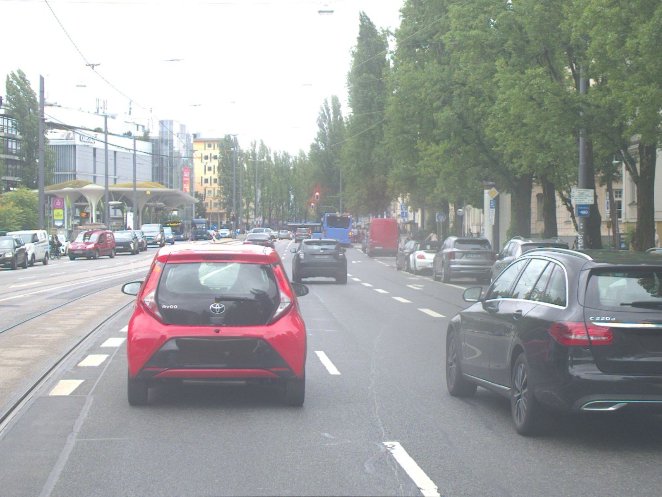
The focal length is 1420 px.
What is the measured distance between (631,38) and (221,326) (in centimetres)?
2833

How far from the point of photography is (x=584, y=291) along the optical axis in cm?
1021

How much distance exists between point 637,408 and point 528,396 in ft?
5.66

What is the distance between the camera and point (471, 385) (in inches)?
526

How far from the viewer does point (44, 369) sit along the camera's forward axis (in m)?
16.2

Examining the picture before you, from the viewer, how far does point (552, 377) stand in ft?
34.1

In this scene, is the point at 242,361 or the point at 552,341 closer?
the point at 552,341

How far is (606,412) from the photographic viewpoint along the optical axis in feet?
32.3

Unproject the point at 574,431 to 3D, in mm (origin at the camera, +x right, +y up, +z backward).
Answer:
(1749, -1309, -10237)

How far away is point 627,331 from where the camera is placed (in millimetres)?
9838

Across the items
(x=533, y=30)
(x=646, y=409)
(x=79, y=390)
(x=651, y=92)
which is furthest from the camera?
(x=533, y=30)

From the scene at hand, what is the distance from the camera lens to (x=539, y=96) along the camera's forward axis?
4706cm

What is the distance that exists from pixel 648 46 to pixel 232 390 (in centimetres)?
2591

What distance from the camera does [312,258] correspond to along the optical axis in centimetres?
4685

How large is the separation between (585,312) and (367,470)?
1897 millimetres

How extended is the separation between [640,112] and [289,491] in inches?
1250

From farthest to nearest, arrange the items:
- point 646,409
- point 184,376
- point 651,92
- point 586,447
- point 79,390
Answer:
point 651,92
point 79,390
point 184,376
point 586,447
point 646,409

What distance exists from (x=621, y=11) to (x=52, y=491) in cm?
3316

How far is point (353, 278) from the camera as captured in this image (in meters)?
47.4

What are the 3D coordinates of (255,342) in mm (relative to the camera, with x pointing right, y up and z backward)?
(-646, -794, -12044)

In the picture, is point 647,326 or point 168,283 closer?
point 647,326

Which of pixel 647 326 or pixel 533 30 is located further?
pixel 533 30

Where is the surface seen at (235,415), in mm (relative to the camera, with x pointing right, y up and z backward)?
(-823, -1427, -12213)
